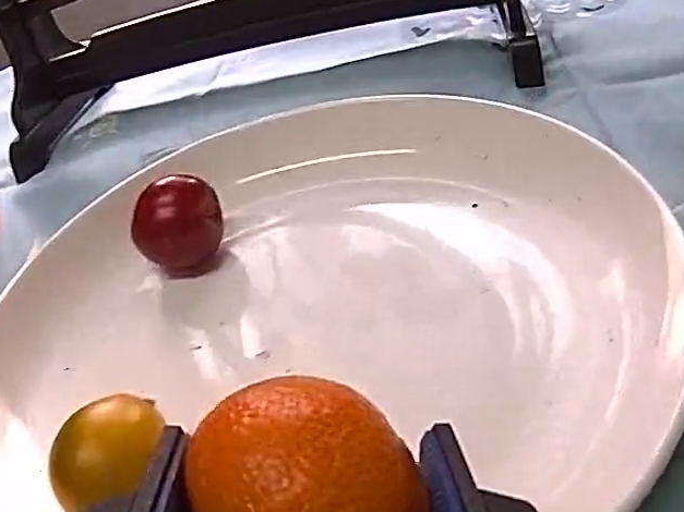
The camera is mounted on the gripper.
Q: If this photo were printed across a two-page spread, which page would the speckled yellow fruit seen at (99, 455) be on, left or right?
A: Left.
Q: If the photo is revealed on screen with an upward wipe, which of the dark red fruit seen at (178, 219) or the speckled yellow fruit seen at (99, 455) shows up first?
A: The speckled yellow fruit.
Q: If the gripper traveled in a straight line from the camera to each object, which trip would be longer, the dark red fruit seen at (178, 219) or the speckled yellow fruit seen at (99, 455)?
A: The dark red fruit.
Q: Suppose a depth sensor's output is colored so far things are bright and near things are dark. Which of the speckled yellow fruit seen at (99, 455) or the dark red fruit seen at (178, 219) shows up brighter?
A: The dark red fruit.
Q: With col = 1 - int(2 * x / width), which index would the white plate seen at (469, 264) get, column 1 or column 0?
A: Column 0.
